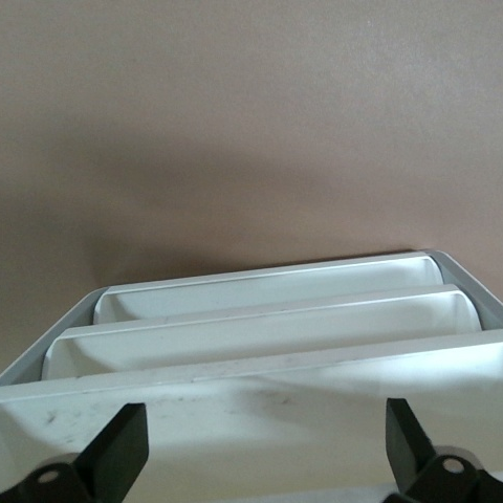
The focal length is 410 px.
Input: Is the separation between the uppermost shallow white plastic drawer at pixel (x=292, y=283) and the tool tip below 30 centimetres? Return a boolean.
Output: true
